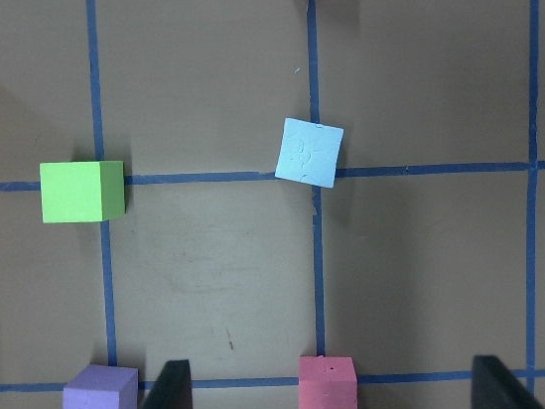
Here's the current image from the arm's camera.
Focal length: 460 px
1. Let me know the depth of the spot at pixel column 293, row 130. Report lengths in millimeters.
456 millimeters.
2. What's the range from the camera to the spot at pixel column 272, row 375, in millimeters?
536 millimeters.
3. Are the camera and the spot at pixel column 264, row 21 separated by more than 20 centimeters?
Yes.
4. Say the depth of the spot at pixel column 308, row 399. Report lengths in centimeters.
48.2 centimeters.
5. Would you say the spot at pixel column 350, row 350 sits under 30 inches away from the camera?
Yes.
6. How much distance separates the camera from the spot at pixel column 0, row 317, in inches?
21.6 inches.
